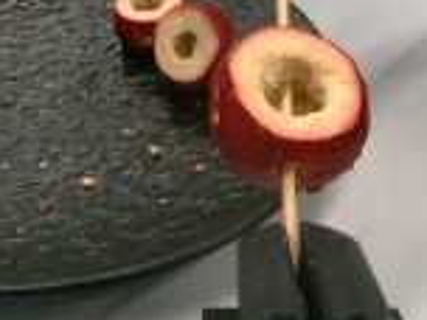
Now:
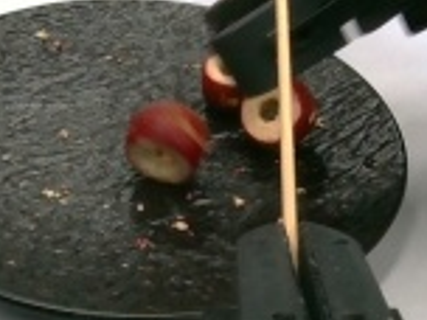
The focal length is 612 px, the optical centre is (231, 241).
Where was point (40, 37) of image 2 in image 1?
out of view
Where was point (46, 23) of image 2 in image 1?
out of view
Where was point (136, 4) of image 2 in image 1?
out of view
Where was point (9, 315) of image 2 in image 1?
out of view
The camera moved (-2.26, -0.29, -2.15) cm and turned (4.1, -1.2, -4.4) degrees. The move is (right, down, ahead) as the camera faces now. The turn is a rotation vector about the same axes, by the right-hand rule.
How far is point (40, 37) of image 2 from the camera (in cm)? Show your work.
Same point in image 1: out of view, so can't triangulate
Depth ≈ 28.8 cm
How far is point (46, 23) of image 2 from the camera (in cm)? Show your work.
Same point in image 1: out of view, so can't triangulate
Depth ≈ 29.4 cm
